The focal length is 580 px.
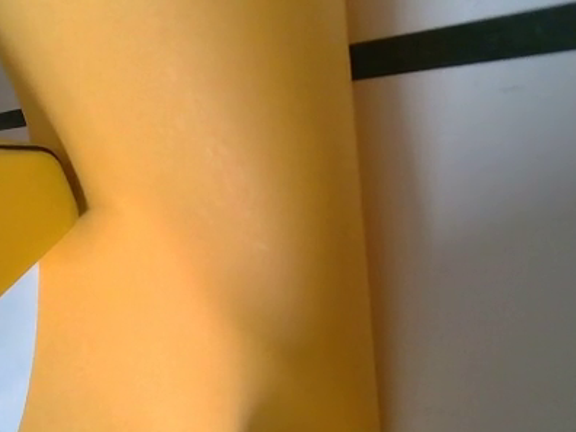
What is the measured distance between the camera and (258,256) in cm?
7.8

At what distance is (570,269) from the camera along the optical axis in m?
0.056

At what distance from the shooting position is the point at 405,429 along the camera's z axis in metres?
0.071

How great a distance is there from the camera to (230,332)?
0.086 m

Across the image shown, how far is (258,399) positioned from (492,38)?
0.057 m

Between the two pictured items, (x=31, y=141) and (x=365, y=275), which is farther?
(x=31, y=141)

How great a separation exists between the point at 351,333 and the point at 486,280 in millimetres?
19

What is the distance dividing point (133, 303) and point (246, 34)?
5.5cm

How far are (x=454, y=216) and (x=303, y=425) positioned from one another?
0.123ft

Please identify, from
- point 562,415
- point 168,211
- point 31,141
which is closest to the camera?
point 562,415

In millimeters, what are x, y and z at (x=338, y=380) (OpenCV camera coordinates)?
(7, 22, 75)

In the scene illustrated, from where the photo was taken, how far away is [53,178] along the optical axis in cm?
10.6

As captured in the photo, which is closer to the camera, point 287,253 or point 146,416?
point 287,253

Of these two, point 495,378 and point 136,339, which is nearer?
point 495,378

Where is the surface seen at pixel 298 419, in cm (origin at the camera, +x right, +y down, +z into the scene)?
(0.2, 2.9, 8.0)

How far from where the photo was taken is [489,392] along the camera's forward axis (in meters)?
0.063

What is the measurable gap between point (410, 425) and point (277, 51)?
0.157ft

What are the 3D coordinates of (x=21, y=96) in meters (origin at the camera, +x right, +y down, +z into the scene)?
(-0.058, -0.026, 0.122)

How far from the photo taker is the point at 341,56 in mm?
67

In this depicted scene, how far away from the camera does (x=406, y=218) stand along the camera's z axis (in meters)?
0.067

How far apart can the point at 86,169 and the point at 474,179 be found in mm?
72

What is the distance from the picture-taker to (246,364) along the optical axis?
8.5 centimetres

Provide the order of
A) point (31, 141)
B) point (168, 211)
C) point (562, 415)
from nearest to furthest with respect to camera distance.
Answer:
point (562, 415)
point (168, 211)
point (31, 141)
